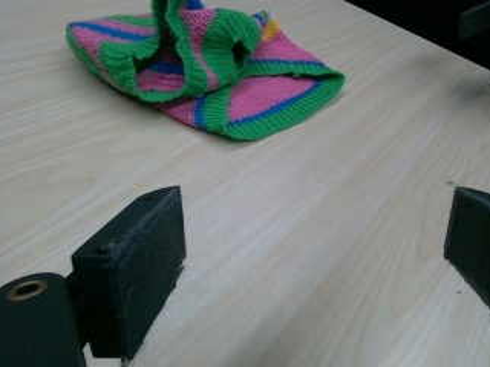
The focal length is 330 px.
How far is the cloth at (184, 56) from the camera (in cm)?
24.6
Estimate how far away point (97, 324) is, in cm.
6.4
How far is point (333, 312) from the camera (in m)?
0.16
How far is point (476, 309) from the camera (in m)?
0.18
